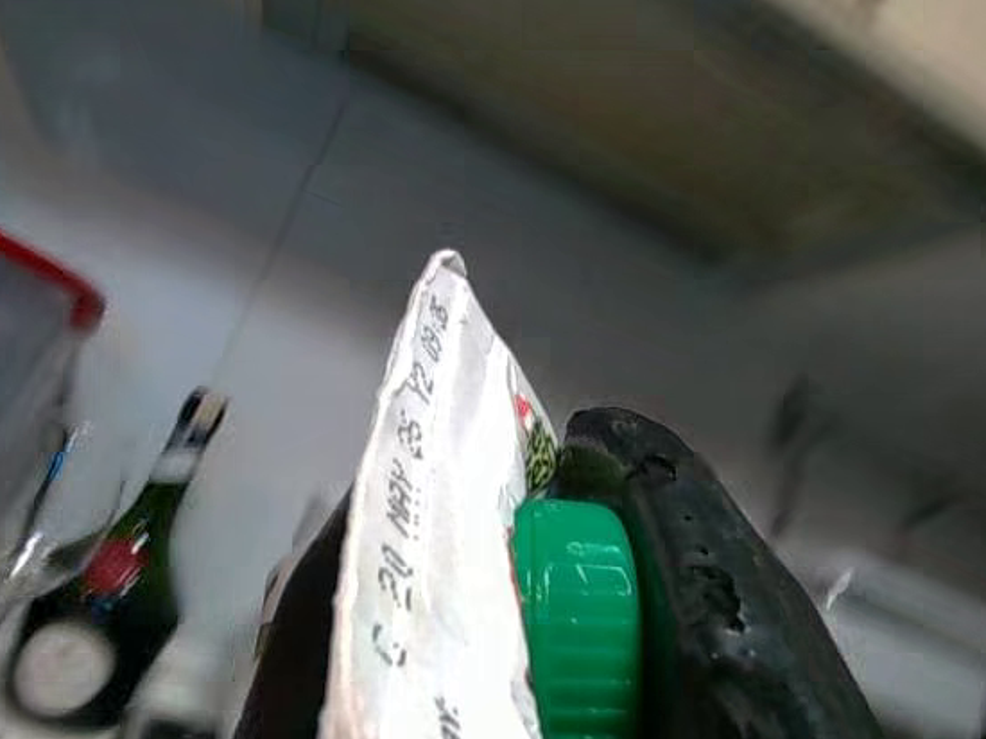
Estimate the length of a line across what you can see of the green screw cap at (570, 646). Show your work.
Real size ≈ 1.0 cm
Opposite edges: (529, 652), (641, 636)
Size in the image = √((641 − 529)² + (652 − 636)²) = 113 px
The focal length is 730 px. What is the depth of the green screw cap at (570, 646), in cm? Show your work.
Distance = focal length × real size / size in the image = 730 × 1.0 / 113 = 6.5 cm
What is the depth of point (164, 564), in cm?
49.2
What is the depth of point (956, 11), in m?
0.339
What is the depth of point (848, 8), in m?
0.337
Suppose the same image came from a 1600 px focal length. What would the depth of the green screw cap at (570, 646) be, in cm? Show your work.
Distance = focal length × real size / size in the image = 1600 × 1.0 / 113 = 14.2 cm
